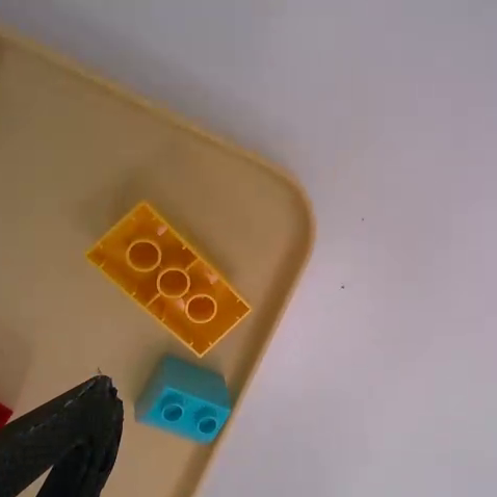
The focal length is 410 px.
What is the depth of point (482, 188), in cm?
22.9
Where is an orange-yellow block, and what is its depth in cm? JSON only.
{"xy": [172, 279], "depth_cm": 17.1}
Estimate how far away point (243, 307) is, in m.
0.179
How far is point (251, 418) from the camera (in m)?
0.220
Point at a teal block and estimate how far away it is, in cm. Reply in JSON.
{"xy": [185, 397], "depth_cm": 17.5}
